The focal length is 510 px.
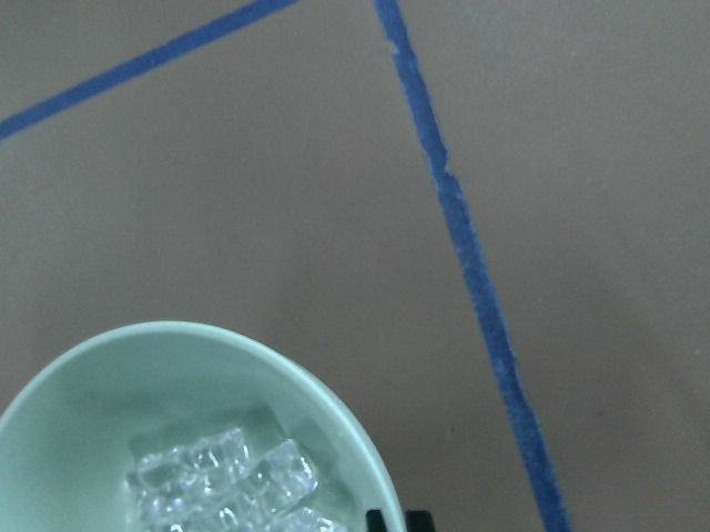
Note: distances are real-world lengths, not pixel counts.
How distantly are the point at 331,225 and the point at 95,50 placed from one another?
0.16 metres

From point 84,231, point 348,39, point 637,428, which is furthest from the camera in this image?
point 84,231

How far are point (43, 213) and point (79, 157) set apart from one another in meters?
0.03

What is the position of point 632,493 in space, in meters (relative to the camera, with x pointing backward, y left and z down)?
(-0.189, -0.102, 0.085)

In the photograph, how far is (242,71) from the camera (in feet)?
0.79

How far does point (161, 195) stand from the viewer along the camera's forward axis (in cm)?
24.6

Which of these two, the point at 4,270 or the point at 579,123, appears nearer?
the point at 579,123

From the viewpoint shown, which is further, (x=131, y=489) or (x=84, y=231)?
(x=84, y=231)

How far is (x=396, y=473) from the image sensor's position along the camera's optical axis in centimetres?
20.9

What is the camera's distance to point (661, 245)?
19.4 centimetres

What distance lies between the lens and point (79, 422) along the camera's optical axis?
19.4 centimetres

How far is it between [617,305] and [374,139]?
11.9cm

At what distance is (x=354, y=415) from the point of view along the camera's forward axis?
0.703 ft

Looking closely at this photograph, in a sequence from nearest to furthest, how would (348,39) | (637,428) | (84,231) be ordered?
(637,428), (348,39), (84,231)

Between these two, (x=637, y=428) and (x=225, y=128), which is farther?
(x=225, y=128)

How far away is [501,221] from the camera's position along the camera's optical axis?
0.21 m

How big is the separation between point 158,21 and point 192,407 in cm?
18.9

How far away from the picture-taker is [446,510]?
0.667ft

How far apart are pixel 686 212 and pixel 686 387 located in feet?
0.21

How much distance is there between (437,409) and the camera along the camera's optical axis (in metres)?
0.21

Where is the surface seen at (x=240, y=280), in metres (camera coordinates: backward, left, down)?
(-0.233, 0.053, 0.008)

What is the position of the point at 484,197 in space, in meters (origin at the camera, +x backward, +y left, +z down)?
(-0.211, -0.053, -0.027)
